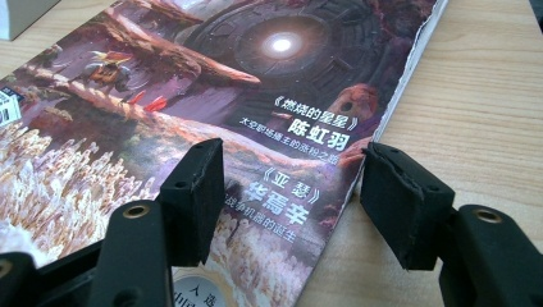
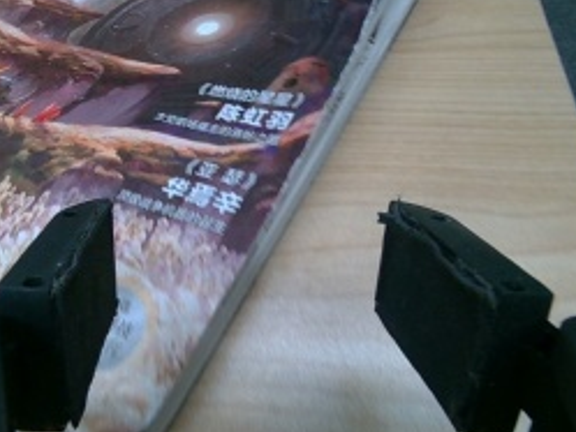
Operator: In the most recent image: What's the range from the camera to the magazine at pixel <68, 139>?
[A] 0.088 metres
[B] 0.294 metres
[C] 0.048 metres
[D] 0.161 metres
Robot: D
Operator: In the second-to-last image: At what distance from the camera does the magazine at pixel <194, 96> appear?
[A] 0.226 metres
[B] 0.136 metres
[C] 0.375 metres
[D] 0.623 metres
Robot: B
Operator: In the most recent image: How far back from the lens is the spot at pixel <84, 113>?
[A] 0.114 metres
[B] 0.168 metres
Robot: B
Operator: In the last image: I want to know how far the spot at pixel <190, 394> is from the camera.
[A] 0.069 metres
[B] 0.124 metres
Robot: B
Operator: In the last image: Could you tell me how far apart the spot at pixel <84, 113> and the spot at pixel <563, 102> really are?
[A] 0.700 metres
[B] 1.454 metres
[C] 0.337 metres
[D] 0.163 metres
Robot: D
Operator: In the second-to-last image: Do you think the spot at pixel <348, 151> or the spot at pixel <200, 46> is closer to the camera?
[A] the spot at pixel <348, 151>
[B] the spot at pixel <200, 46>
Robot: A
